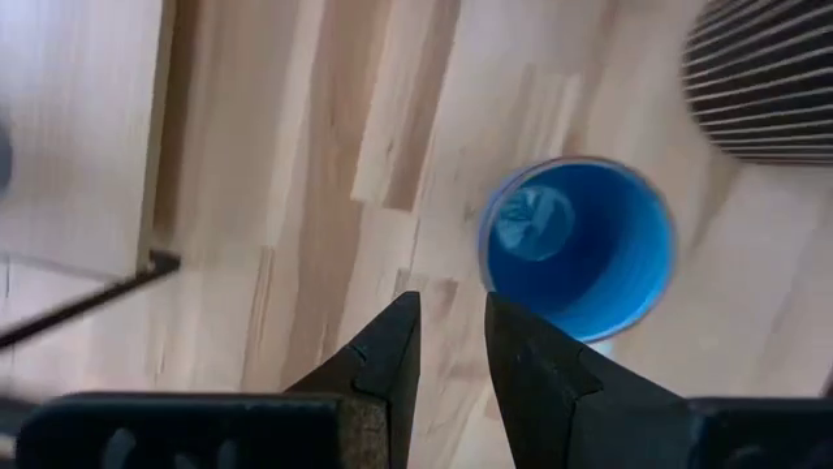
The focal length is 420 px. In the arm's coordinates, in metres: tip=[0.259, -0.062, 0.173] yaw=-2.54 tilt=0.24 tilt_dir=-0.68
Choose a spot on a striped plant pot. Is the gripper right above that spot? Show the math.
Striped plant pot: at (768, 78)
Spot straight below the gripper: (454, 232)
Gap right in the picture ≈ 0.151 m
Gap up in the picture ≈ 0.083 m
Picture right, in the arm's axes = (cos(yaw), sin(yaw)) = (cos(-2.54), sin(-2.54)) = (-0.824, -0.566)
Picture up, in the arm's axes = (-sin(yaw), cos(yaw)) = (0.566, -0.824)
Move = gap right * picture right + gap up * picture up = 0.151 * (-0.824, -0.566) + 0.083 * (0.566, -0.824) = (-0.077, -0.154) m
New position = tip + move = (0.259, -0.062) + (-0.077, -0.154) = (0.182, -0.216) m
Distance to move = sqrt((-0.077)^2 + (-0.154)^2) = 0.172 m
Lined up (within 0.02 m)? 0.172 >= 0.02, so no
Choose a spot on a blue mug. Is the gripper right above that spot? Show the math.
Blue mug: at (579, 248)
Spot straight below the gripper: (454, 232)
Gap right in the picture ≈ 0.082 m
Gap up in the picture ≈ -0.009 m
Picture right, in the arm's axes = (cos(yaw), sin(yaw)) = (cos(-2.54), sin(-2.54)) = (-0.824, -0.566)
Picture up, in the arm's axes = (-sin(yaw), cos(yaw)) = (0.566, -0.824)
Move = gap right * picture right + gap up * picture up = 0.082 * (-0.824, -0.566) + (-0.009) * (0.566, -0.824) = (-0.073, -0.039) m
New position = tip + move = (0.259, -0.062) + (-0.073, -0.039) = (0.186, -0.101) m
Distance to move = sqrt((-0.073)^2 + (-0.039)^2) = 0.083 m
Lined up (within 0.02 m)? 0.083 >= 0.02, so no
